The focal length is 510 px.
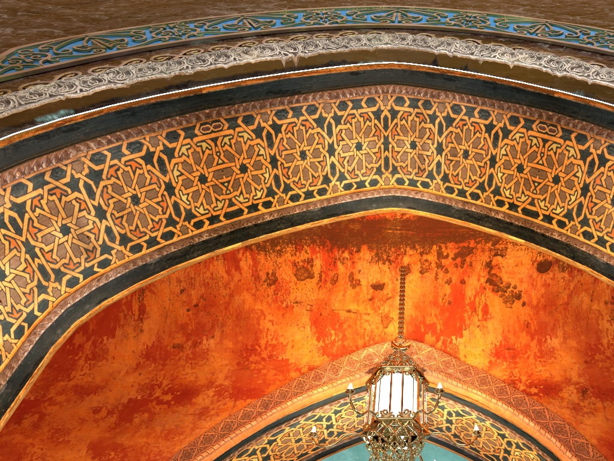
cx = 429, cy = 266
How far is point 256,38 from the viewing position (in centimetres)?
353

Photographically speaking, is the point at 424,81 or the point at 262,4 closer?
the point at 424,81

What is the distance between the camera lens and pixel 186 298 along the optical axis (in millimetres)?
5432

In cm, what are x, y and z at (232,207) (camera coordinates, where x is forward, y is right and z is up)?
(340, -132, 39)

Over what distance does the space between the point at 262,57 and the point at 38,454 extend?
413cm

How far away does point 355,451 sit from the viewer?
21.1 feet

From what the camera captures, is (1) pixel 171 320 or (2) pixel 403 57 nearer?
(2) pixel 403 57

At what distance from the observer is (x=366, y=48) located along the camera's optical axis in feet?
10.4

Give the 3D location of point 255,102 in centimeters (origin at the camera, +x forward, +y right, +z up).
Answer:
(307, -107, 99)

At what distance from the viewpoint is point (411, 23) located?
380 cm

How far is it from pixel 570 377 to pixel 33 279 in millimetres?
4581

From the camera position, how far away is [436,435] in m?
5.84

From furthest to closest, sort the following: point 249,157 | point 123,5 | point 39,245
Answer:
point 123,5
point 249,157
point 39,245

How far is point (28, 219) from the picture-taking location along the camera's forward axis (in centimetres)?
257

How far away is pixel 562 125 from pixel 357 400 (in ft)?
11.8

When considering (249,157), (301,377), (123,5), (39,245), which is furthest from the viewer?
(301,377)

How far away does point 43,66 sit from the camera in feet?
9.72

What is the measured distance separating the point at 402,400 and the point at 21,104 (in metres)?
2.83

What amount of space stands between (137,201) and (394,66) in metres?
1.75

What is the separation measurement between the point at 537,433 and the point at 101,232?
12.8ft

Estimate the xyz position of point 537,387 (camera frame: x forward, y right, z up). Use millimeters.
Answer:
(5252, 1126, -1236)

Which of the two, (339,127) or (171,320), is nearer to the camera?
(339,127)

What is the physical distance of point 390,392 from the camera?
3831mm
